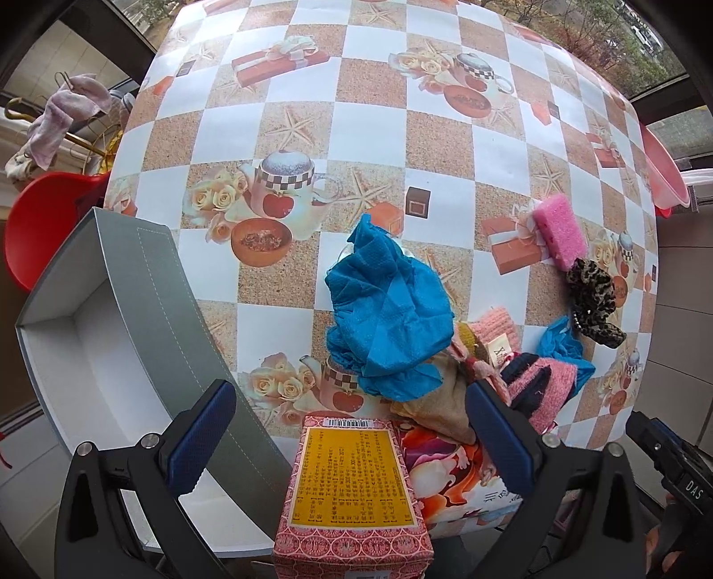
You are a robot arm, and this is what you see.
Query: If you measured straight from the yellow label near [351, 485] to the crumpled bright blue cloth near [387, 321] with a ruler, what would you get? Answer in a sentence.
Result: As the crow flies, the yellow label near [351, 485] to the crumpled bright blue cloth near [387, 321] is 10 centimeters.
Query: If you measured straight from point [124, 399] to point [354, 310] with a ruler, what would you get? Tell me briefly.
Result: As the crow flies, point [124, 399] to point [354, 310] is 29 centimeters.
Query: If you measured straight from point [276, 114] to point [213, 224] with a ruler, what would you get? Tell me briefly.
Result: As the crow flies, point [276, 114] to point [213, 224] is 12 centimeters.
